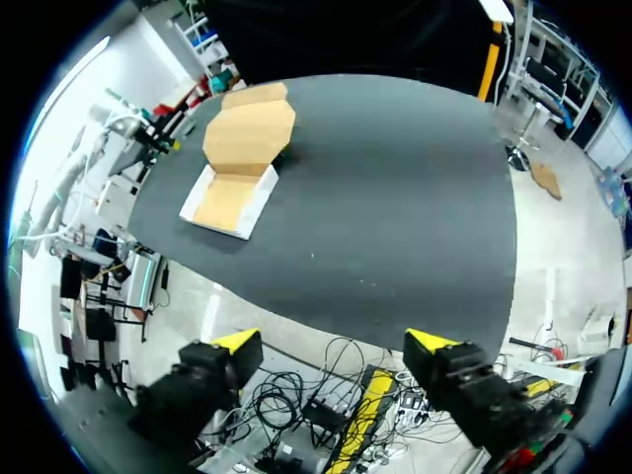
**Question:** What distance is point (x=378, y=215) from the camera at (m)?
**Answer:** I'd estimate 0.321 meters.

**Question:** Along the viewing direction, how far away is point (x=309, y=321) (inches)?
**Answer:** Approximately 11.7 inches.

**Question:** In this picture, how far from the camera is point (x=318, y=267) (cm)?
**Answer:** It's 31.6 centimeters away.

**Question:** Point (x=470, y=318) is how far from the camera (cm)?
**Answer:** Point (x=470, y=318) sits about 24.7 centimeters away.

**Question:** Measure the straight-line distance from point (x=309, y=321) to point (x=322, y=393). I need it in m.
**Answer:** I get 0.780 meters.

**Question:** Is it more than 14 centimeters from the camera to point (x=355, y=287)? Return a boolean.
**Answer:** True

